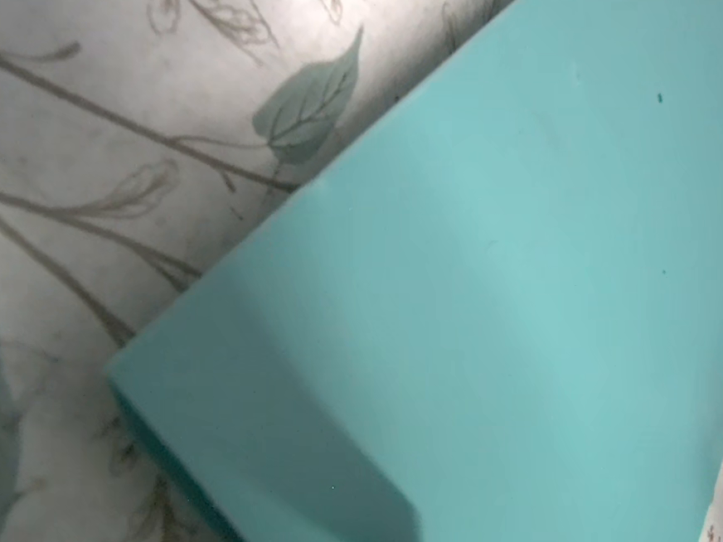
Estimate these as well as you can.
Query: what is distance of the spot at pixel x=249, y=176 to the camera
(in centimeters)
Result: 9.8 cm
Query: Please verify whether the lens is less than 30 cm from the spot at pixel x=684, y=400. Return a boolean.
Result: true
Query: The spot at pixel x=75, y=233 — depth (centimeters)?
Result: 7.9 cm
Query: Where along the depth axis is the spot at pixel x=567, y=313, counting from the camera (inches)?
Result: 5.9 in
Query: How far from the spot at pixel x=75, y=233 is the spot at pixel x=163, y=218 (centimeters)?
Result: 1.3 cm
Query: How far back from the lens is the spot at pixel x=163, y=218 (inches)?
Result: 3.5 in
